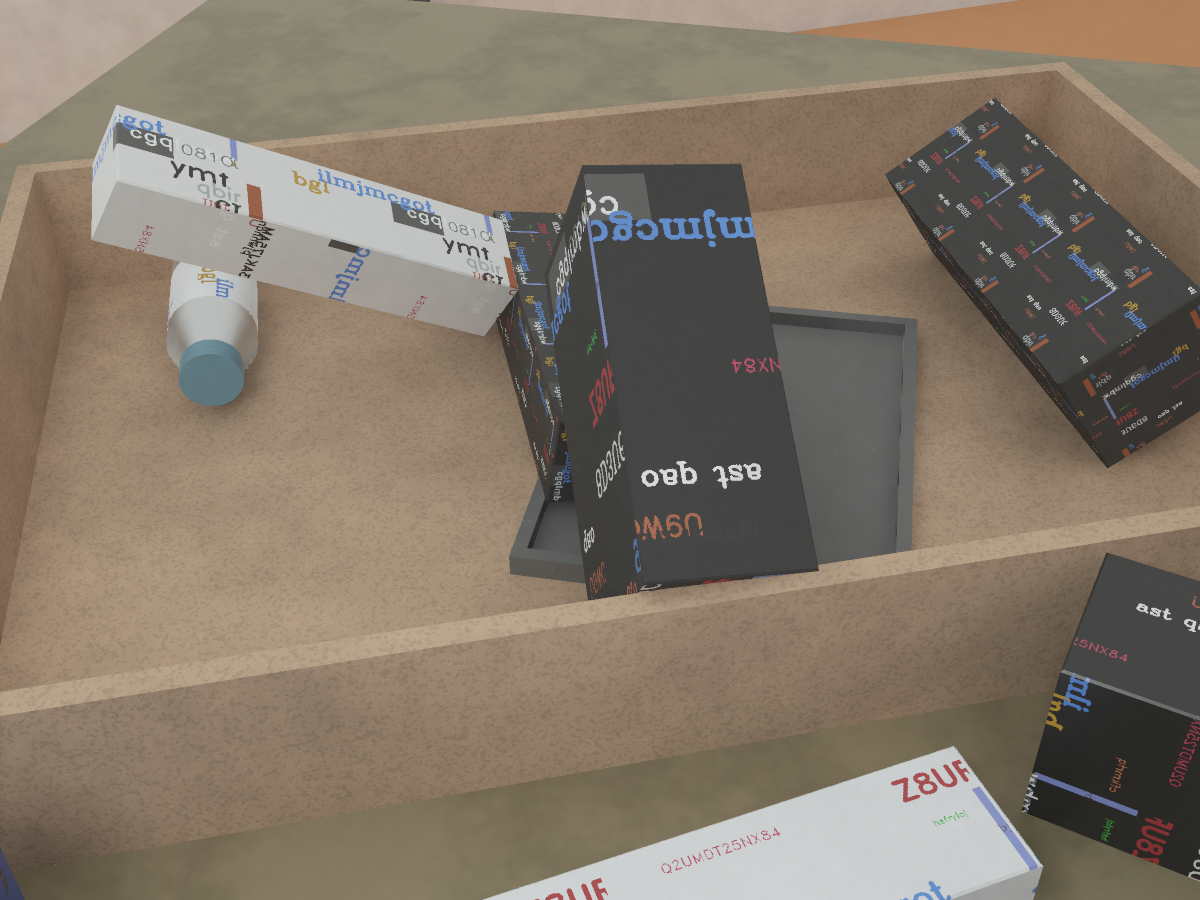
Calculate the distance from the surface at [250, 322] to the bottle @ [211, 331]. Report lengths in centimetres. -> Roughly 2.4 cm.
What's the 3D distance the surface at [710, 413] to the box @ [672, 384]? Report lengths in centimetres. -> Roughly 1.7 cm.
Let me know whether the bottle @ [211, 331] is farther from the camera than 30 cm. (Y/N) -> Y.
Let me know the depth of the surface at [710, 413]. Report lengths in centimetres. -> Roughly 47.7 cm.
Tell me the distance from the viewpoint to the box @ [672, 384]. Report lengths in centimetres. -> Roughly 47.8 cm.
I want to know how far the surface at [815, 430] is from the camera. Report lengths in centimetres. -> Roughly 64.4 cm.
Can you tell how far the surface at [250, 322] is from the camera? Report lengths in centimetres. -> Roughly 67.4 cm.
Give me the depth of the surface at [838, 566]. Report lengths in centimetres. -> Roughly 46.8 cm.
